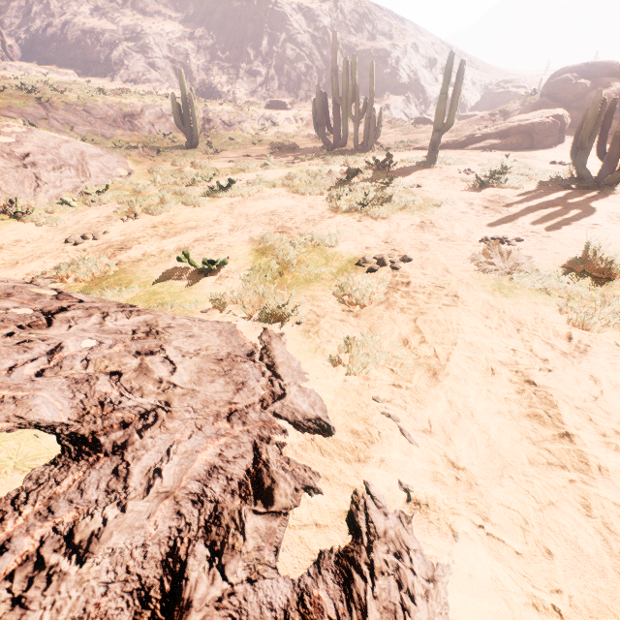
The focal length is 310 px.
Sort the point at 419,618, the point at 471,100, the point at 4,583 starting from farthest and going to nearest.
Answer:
the point at 471,100 > the point at 419,618 > the point at 4,583

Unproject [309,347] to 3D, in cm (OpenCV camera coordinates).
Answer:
(0, 36, 298)

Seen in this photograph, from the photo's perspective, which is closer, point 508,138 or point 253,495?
point 253,495

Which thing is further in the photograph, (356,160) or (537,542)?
(356,160)

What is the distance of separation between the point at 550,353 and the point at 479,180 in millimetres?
7911

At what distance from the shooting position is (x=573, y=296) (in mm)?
3842

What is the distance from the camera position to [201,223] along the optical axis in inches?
285

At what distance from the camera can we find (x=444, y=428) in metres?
2.23

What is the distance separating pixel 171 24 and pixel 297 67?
2405cm

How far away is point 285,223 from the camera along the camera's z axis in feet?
23.0

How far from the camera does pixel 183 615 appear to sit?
822 mm

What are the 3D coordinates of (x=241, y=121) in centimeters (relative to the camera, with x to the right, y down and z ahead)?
(-617, -1703, 2802)

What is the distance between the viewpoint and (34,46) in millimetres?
43625

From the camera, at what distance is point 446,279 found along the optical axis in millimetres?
4375

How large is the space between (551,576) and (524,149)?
1849cm

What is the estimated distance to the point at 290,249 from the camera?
556 centimetres

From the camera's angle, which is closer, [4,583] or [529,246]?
[4,583]

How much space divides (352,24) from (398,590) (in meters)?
64.3

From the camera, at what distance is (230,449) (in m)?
1.39

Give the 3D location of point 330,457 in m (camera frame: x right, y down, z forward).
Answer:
(0.12, 0.85, 1.79)

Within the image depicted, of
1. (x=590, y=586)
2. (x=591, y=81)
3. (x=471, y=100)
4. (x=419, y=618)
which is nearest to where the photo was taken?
(x=419, y=618)

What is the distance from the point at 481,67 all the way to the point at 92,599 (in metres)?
78.4

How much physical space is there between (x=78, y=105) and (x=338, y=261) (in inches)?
1037
